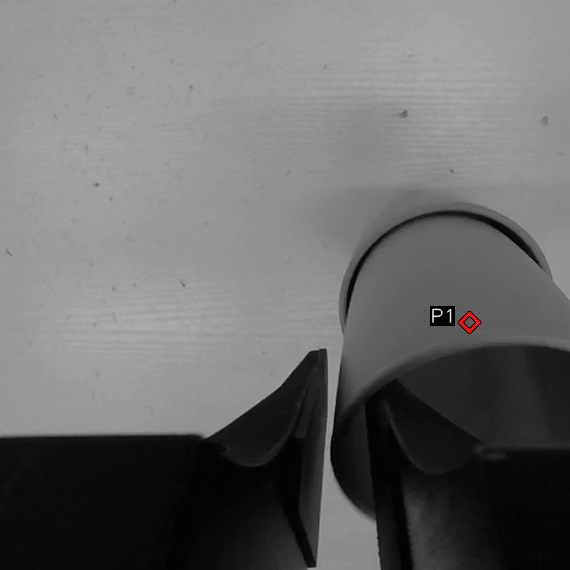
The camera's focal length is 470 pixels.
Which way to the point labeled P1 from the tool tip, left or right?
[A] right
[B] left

[A] right

